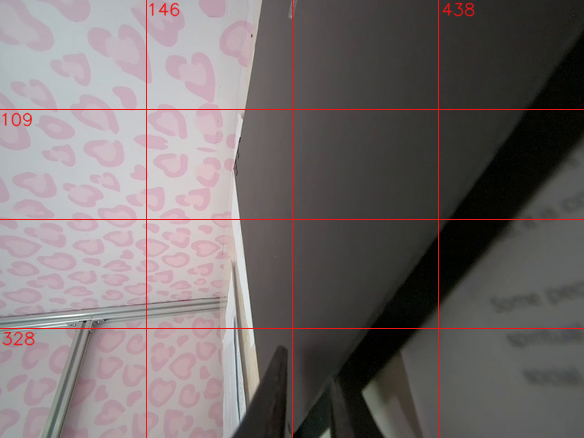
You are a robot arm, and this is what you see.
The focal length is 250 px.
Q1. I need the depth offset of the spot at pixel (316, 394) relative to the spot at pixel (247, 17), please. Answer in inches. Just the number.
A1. -11.2

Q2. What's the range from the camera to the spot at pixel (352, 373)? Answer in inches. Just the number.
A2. 3.1

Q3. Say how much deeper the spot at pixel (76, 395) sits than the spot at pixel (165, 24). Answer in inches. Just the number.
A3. 12.8

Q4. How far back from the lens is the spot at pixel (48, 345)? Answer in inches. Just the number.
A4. 29.2

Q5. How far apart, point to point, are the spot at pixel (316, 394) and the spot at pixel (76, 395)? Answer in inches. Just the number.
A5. 36.5

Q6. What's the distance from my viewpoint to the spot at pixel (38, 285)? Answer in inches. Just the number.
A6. 27.0

